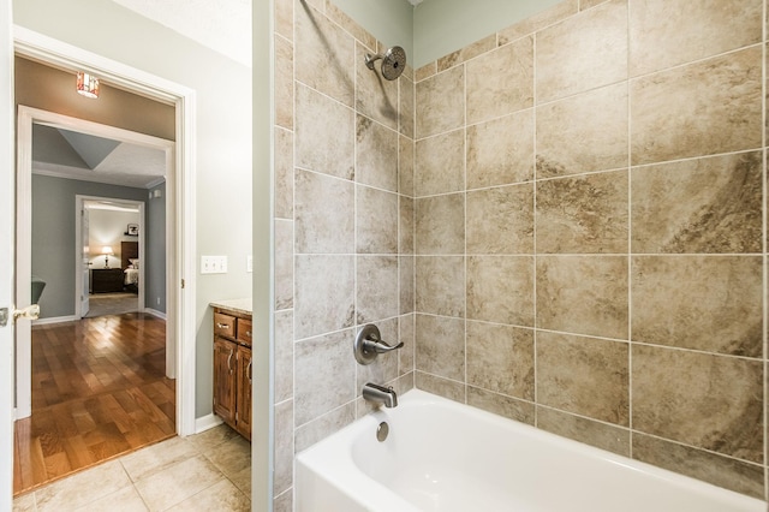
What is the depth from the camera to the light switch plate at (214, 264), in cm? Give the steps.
Edges: (200, 264), (227, 264)
True span across the view ≈ 19.1 cm
Span in the image = 227 - 200 = 27 px
Focal length ≈ 310 px
Distance = focal length · true span / span in the image = 310 · 19.1 / 27 = 219.3 cm
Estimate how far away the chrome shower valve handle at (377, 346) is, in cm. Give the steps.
Edges: (359, 363), (403, 341)
True span across the view ≈ 21.2 cm
Span in the image = √((403 - 359)² + (363 - 341)²) = 49 px
Distance = focal length · true span / span in the image = 310 · 21.2 / 49 = 134.1 cm
